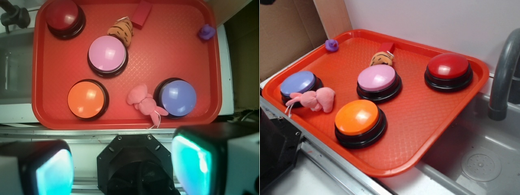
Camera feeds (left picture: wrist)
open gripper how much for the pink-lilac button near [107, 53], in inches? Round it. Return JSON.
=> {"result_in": 3}
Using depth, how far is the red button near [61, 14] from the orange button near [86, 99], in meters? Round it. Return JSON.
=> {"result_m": 0.19}
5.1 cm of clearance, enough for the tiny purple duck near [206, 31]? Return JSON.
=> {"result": true}
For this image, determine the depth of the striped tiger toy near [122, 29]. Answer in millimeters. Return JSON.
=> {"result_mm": 269}
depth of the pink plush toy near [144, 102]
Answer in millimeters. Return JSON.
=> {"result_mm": 268}
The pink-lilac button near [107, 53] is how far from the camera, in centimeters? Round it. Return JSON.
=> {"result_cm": 26}
